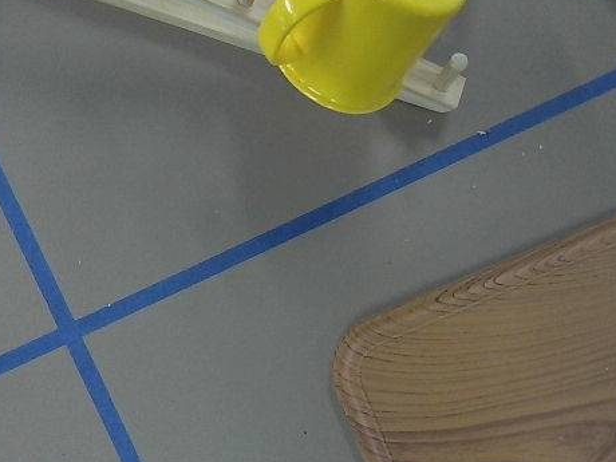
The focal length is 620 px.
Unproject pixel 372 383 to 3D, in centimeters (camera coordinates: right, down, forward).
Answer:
(3.6, 8.5, 34.3)

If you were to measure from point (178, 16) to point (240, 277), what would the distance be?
147 millimetres

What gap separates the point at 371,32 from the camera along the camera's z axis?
26.4cm

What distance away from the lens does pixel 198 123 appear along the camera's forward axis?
35.9 cm

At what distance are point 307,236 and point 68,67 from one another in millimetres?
165

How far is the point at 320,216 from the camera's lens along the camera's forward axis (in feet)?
1.182

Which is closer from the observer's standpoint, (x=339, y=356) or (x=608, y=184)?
(x=339, y=356)

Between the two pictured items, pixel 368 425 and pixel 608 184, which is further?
pixel 608 184

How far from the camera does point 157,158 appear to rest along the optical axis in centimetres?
35.7

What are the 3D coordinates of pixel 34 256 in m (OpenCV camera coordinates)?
(-0.154, 0.014, 0.350)

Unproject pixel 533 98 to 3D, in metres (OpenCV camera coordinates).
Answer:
(0.133, -0.078, 0.371)

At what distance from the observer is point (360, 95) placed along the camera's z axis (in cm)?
29.6

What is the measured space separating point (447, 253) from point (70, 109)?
0.231 meters

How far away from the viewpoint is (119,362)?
0.348 metres

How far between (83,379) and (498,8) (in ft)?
1.056

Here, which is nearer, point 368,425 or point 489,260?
point 368,425

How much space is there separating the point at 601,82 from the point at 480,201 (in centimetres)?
10.2

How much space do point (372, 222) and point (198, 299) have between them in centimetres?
11.0

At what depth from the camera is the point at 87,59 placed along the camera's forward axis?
0.357 meters

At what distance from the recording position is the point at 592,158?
0.371 meters

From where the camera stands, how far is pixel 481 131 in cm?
36.7
